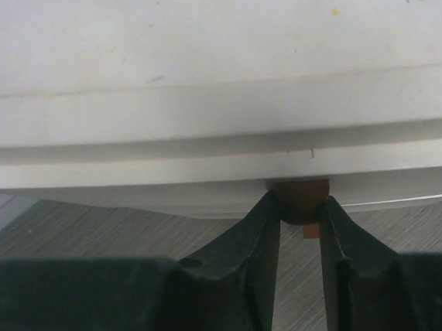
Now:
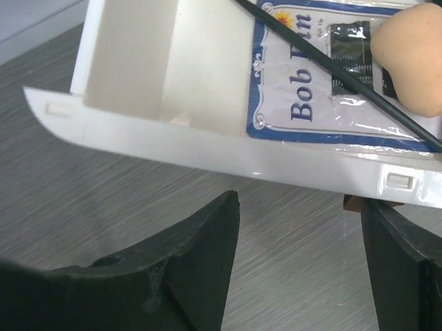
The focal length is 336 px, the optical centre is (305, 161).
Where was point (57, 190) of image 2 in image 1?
out of view
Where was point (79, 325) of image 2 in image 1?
on the gripper
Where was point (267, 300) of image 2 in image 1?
out of view
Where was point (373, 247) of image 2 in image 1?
on the gripper
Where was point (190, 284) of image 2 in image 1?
on the gripper
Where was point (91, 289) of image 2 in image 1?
on the gripper
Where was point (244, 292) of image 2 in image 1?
out of view
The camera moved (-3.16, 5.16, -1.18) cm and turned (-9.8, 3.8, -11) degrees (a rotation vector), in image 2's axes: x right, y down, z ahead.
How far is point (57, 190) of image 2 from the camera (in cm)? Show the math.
Match in image 1: out of view, so can't triangulate
Depth by eye ≈ 32.7 cm
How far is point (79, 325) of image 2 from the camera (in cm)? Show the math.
Match in image 1: it moves with the camera, so can't triangulate
Depth by eye ≈ 4.9 cm
